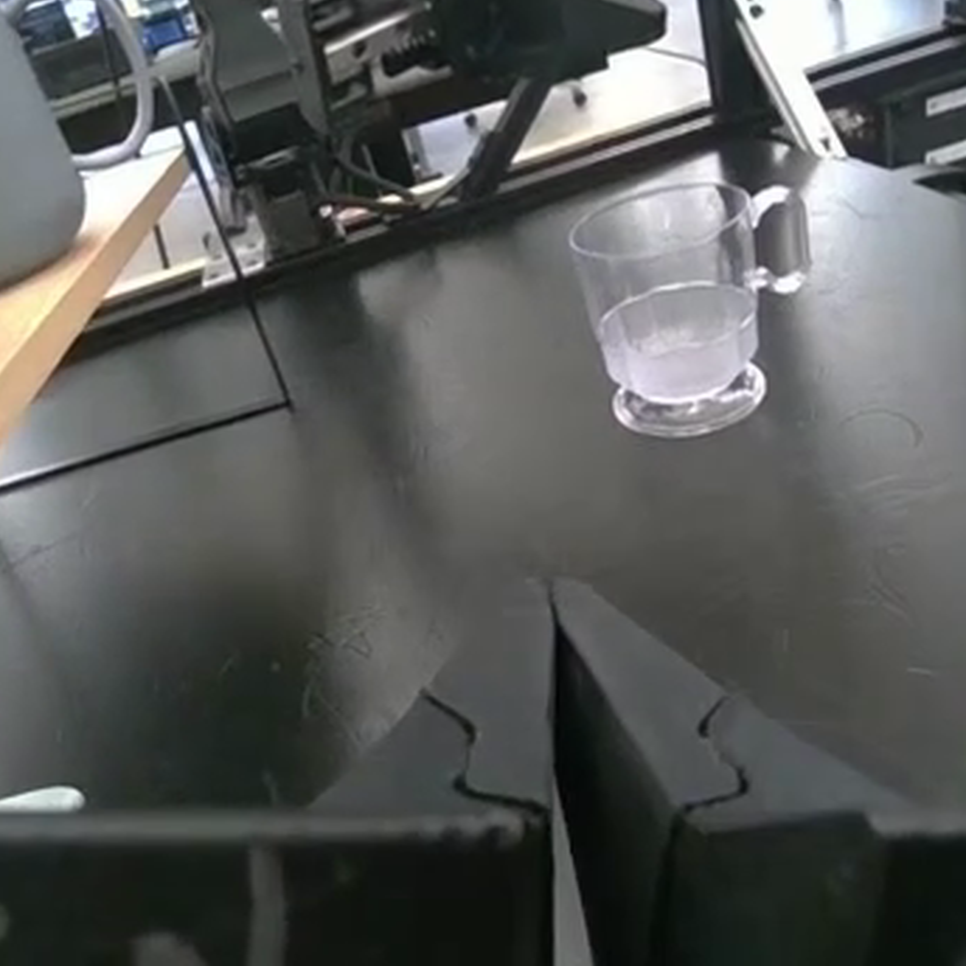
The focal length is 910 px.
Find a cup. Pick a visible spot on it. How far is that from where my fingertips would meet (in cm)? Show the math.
Where the fingertips would meet: pixel (550, 630), depth: about 11.0 cm
Cup: pixel (672, 268), depth: about 34.7 cm
Ahead = object depth - fingertip depth = 34.7 - 11.0 = 23.7 cm
Right of the fingertips: about 6.9 cm
Down from the fingertips: about -9.6 cm
Distance = sqrt(ahead^2 + right^2 + down^2) = sqrt(23.7^2 + 6.9^2 + (-9.6)^2) = 26.5 cm
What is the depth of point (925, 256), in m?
0.445
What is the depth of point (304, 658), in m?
0.321
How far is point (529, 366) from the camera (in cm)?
46.4
